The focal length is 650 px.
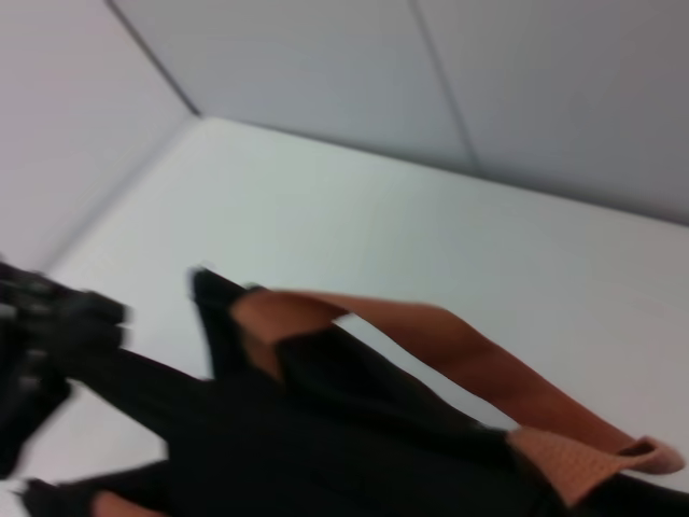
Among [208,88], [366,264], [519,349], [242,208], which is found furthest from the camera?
[208,88]

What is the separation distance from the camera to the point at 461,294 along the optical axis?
468 mm

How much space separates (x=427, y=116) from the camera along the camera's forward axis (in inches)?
20.83

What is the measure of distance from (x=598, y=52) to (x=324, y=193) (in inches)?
11.17

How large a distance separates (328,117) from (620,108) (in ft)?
0.961

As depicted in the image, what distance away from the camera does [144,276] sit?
63.3cm

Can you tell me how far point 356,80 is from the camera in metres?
0.547

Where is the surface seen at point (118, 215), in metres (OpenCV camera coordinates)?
(-0.255, -0.048, 0.718)

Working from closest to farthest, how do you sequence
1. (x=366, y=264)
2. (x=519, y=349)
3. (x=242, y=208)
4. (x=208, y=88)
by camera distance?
(x=519, y=349) → (x=366, y=264) → (x=242, y=208) → (x=208, y=88)

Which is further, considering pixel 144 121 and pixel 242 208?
pixel 144 121

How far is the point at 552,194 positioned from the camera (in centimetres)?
51.1

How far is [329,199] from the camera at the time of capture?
1.934 feet

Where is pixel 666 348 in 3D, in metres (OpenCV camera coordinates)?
(0.184, 0.052, 0.385)

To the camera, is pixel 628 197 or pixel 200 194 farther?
pixel 200 194

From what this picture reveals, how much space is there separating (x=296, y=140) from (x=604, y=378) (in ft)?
1.300

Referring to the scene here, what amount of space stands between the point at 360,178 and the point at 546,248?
0.194 m

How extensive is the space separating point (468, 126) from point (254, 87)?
0.830ft

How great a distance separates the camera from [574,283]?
436 millimetres

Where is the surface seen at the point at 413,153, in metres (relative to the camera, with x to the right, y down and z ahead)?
(0.056, -0.096, 0.587)

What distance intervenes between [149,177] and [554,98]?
481 mm

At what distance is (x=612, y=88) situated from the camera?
1.281 feet

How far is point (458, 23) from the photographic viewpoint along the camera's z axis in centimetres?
42.0

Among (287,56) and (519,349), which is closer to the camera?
(519,349)
